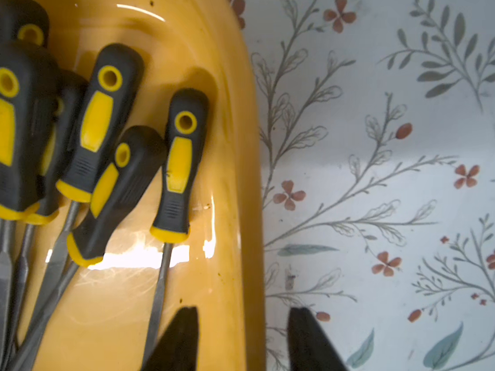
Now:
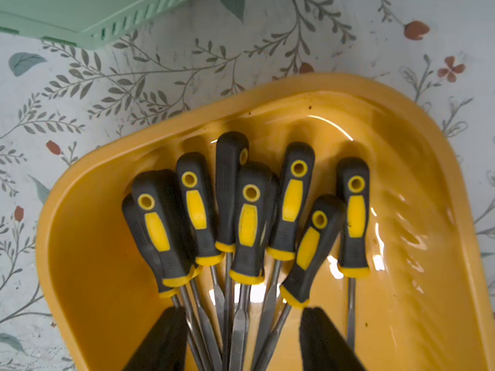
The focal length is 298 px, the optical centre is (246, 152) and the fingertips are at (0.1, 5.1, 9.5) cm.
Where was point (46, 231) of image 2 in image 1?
out of view
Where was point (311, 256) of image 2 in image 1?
[104, 201]
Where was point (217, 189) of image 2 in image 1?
out of view
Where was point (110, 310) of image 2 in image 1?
out of view
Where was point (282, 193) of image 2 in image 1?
[83, 108]
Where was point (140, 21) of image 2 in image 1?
out of view
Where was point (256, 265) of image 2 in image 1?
[25, 196]
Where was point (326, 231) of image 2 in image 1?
[126, 172]
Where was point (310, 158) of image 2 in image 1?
[130, 69]
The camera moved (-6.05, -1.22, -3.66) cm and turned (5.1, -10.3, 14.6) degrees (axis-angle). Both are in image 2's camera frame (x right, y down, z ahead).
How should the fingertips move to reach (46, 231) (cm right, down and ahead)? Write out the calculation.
In image 1: out of view, so can't triangulate
Depth by eye ≈ 11.9 cm
Right of the camera ≈ -7.9 cm
Down from the camera ≈ 2.9 cm
From the fingertips = (right, down, depth) - fingertips = (-7.9, 2.9, 11.9) - (0.1, 5.1, 9.5) = (-8.0, -2.2, 2.4) cm
Between the fingers? no
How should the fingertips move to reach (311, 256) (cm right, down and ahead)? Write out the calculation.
In image 1: (104, 201)
Lens distortion: small
Without the rotation = (104, 201) rotated by (-5.1, 10.3, -14.6) degrees = (181, 251)
Shift in x = 181 - 311 = -130 px
Pixels from centre = 181 - 246 = -65 px
Depth = (focal length · move right - pixels from centre · move ahead) / shift = (298 · (-6.05) - (-65) · (-3.66)) / (-130) = (-1802.9 - 237.9) / (-130) = -2040.8 / (-130) = 15.7 cm
Right of the camera ≈ 3.5 cm
Down from the camera ≈ 5.1 cm
From the fingertips = (right, down, depth) - fingertips = (3.5, 5.1, 15.7) - (0.1, 5.1, 9.5) = (3.4, 0.0, 6.2) cm
Between the fingers? no
